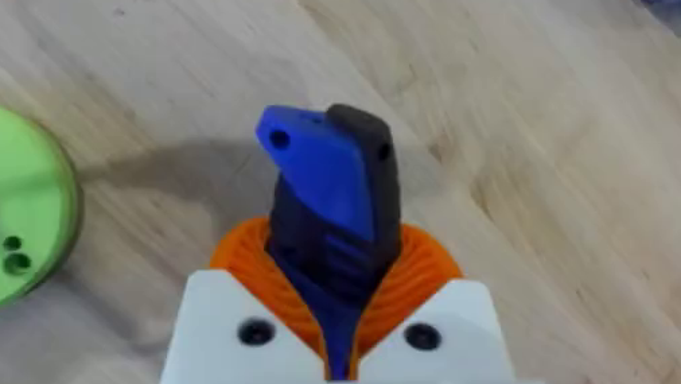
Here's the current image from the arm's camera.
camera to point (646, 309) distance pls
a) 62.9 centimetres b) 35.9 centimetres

b) 35.9 centimetres

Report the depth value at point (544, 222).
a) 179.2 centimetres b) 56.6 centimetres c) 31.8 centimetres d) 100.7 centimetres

c) 31.8 centimetres

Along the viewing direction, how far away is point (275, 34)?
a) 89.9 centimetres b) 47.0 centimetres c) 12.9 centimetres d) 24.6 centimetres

d) 24.6 centimetres

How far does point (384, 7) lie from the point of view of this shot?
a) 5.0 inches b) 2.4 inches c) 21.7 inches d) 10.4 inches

d) 10.4 inches

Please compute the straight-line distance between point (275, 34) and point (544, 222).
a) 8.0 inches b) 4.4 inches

a) 8.0 inches

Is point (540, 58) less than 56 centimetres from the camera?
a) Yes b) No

a) Yes

